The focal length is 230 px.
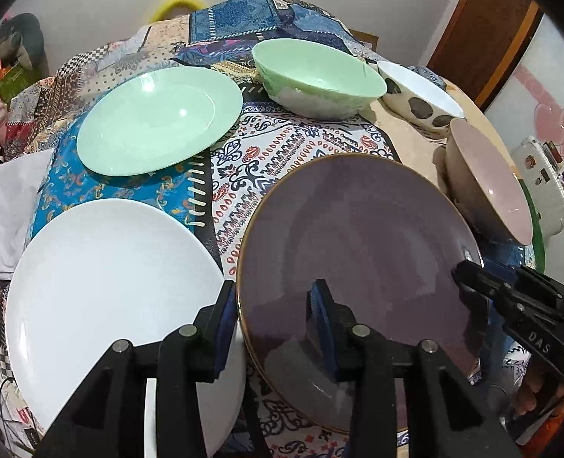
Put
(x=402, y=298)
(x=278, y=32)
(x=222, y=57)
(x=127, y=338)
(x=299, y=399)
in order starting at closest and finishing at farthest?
(x=299, y=399) → (x=127, y=338) → (x=402, y=298) → (x=222, y=57) → (x=278, y=32)

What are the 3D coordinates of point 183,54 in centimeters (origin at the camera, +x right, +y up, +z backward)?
(-15.2, 27.1, -26.4)

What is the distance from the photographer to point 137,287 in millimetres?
124

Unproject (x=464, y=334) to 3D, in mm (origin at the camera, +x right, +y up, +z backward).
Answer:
(138, -80, -123)

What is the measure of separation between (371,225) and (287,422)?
0.140 metres

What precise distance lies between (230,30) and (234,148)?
1.821ft

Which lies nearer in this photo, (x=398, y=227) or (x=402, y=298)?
(x=402, y=298)

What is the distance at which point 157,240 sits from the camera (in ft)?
0.440

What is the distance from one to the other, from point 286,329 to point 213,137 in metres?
0.161

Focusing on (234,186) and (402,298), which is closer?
(402,298)

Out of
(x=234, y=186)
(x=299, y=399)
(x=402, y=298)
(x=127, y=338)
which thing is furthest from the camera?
(x=234, y=186)

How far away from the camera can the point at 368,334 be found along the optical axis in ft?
0.235

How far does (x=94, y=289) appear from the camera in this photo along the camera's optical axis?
0.387 ft

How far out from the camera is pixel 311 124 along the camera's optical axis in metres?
0.197

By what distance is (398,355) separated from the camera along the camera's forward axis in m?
0.065

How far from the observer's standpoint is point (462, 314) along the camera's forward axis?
0.132m

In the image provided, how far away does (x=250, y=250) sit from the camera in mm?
119

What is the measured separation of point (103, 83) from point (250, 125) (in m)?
0.402

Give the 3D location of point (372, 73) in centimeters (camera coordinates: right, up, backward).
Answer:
(10.7, 18.2, -21.5)

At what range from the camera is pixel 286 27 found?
43.9 centimetres

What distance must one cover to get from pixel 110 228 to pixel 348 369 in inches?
6.47

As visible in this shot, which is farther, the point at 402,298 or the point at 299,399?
the point at 402,298

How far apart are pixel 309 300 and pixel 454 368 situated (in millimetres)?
82
